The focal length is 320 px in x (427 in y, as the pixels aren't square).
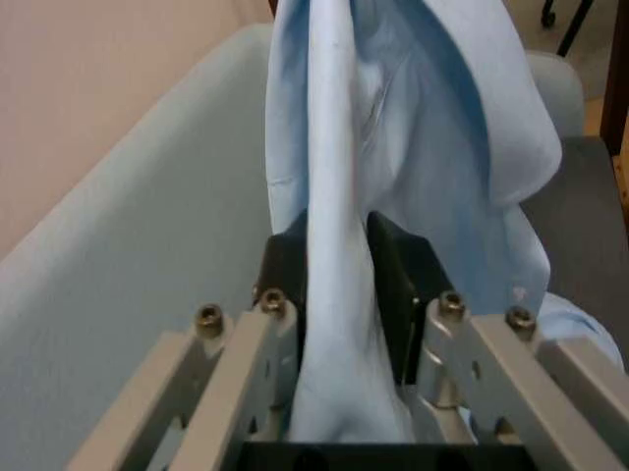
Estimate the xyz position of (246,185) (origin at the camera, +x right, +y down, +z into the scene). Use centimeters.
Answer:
(-13.8, -8.4, 68.4)

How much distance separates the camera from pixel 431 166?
0.554ft

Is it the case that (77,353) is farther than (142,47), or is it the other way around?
(142,47)

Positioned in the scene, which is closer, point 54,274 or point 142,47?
point 54,274

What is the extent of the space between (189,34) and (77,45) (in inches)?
9.63

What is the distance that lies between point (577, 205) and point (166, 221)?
0.677 meters

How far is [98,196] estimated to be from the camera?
18.35 inches

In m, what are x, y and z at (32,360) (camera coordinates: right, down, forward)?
(-0.337, 0.111, 0.386)

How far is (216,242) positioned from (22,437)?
33.1 cm

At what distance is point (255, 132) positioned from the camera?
2.336ft

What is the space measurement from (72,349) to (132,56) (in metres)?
0.415

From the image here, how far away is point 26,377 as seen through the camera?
381 mm

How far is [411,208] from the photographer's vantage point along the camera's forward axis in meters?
0.173

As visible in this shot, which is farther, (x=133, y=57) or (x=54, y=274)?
(x=133, y=57)

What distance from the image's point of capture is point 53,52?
0.498 meters

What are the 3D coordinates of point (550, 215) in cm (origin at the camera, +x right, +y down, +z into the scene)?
(40.2, -2.9, 52.9)

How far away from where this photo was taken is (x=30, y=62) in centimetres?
47.5

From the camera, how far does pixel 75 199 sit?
1.491 feet

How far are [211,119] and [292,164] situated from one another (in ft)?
1.683

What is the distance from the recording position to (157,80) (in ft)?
2.129

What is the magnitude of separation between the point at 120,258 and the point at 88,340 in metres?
0.093
